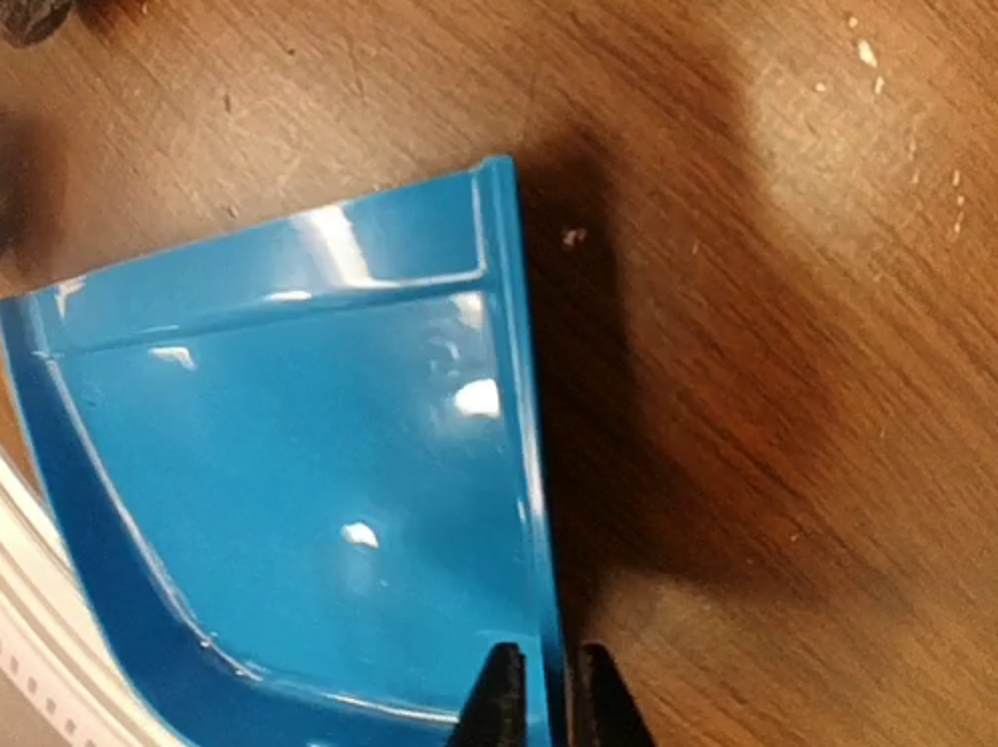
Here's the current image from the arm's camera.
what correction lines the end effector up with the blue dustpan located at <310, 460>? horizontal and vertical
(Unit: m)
left: 0.041 m, up: 0.019 m
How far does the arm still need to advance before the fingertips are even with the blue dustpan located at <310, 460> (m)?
0.029 m
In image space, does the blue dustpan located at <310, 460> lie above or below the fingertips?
above
